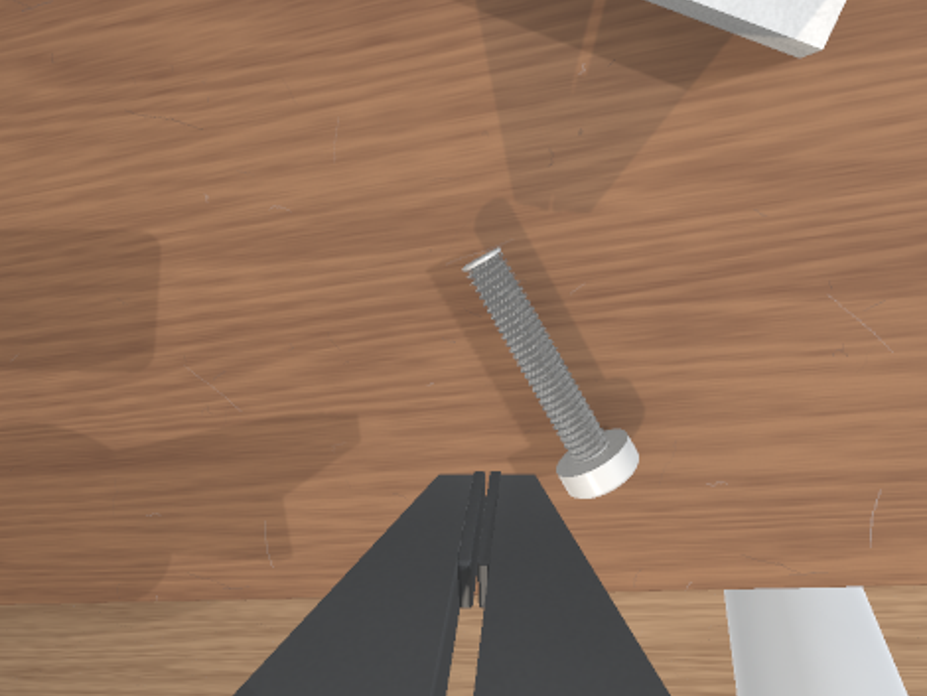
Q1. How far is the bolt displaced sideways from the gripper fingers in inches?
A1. In the left-right direction, the bolt is displaced from the claw by 0.5 in right.

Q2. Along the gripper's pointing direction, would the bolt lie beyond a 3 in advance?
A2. No.

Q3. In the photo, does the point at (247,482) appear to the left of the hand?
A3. Yes.

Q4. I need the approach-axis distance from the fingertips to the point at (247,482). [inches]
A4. Along the gripper's pointing direction, the point at (247,482) lies ahead of the fingertips by 2.6 in.

